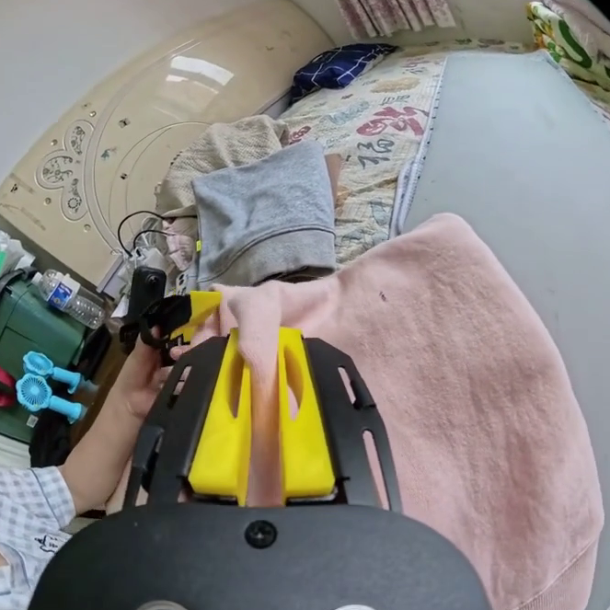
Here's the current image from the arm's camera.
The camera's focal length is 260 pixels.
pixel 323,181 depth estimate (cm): 47.3
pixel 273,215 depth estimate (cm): 43.1
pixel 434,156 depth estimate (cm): 42.5
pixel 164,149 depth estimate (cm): 86.5
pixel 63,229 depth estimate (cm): 68.2
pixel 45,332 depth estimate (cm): 52.8
